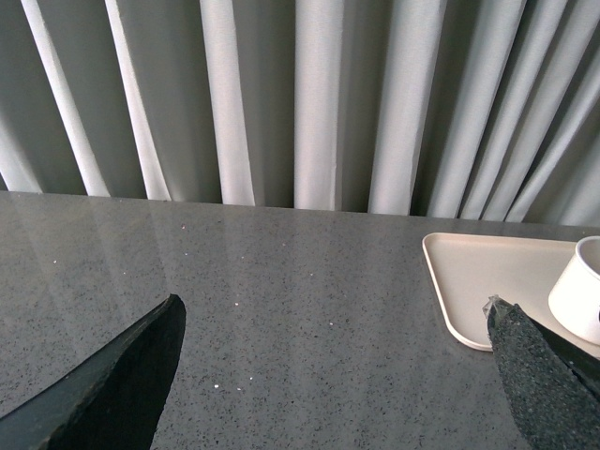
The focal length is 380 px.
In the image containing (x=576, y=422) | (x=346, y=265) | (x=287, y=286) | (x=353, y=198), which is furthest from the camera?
(x=353, y=198)

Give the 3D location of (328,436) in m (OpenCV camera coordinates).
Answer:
(0.025, 0.175, 0.315)

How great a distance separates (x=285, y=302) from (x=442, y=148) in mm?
359

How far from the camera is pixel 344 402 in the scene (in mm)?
342

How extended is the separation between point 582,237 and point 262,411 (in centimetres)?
57.4

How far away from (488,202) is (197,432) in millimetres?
555

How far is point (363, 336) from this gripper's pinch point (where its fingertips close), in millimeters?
330

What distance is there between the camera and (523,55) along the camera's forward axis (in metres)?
0.478

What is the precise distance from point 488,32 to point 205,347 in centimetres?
51.3

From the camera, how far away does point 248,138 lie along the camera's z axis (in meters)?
0.586

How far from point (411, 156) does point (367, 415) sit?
397mm

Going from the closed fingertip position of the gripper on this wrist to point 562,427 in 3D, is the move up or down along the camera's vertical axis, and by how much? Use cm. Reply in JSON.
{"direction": "down", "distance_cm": 1.7}

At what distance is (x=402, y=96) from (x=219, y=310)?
38.7 centimetres

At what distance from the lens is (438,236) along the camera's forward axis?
0.578 meters

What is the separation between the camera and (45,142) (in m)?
0.672

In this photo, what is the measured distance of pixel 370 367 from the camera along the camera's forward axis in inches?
14.82

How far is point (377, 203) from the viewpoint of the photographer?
653 millimetres

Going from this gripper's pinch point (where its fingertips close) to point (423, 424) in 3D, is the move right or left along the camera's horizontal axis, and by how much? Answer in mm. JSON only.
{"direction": "right", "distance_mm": 100}

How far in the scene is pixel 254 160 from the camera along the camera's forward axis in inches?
24.28

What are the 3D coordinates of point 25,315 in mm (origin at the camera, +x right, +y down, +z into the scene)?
(-320, 100, 434)

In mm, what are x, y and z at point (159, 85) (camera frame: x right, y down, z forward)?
(-210, -218, 561)

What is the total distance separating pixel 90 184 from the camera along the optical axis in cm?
67.7

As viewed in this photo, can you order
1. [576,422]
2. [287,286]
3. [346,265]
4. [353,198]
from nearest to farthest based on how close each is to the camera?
[576,422] < [287,286] < [346,265] < [353,198]

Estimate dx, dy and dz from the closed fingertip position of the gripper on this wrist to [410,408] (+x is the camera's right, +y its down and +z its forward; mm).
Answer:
(92, 141, 237)

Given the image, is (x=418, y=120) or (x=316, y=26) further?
(x=418, y=120)

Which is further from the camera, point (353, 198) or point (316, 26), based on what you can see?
point (353, 198)

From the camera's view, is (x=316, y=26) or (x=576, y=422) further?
(x=316, y=26)
